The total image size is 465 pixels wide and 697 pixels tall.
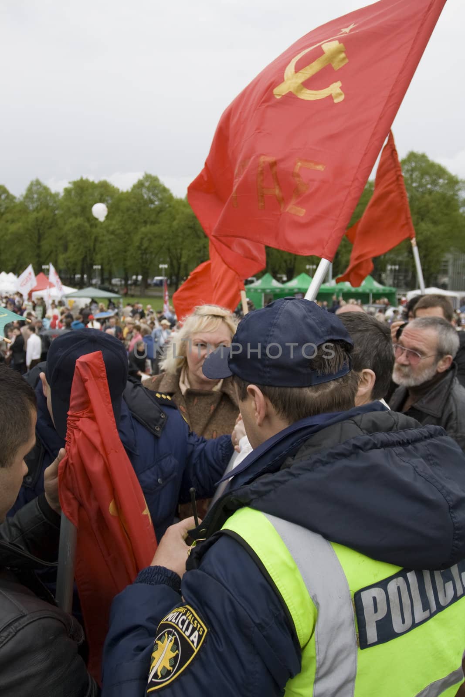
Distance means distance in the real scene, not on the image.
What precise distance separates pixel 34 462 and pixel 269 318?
123 centimetres

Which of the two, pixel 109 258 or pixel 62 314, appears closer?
pixel 62 314

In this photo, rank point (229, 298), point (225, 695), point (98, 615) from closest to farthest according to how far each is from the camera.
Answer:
point (225, 695) < point (98, 615) < point (229, 298)

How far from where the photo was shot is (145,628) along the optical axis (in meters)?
1.27

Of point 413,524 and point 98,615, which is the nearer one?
point 413,524

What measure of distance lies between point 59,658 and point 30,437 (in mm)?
546

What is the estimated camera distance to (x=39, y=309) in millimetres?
21453

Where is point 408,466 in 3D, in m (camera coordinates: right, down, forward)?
(0.40, 0.27, 1.20)

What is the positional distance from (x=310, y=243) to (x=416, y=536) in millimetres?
2273

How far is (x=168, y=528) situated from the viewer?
1556mm

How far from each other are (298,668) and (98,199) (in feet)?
188

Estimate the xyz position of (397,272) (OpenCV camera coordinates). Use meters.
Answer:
(17.76, -8.25, 56.12)

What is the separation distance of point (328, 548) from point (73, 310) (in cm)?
2530

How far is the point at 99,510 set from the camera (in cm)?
176

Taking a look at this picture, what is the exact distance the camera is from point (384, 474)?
1146 mm

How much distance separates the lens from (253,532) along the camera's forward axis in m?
1.11

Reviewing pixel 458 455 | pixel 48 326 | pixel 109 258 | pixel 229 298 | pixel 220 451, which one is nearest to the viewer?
pixel 458 455

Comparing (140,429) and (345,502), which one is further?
(140,429)

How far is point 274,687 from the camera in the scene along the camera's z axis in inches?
42.3

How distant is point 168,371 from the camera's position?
354cm

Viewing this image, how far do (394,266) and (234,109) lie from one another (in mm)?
47984

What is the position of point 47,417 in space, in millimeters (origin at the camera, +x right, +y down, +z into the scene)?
(-761, 284, 2139)

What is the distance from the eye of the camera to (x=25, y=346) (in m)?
12.1
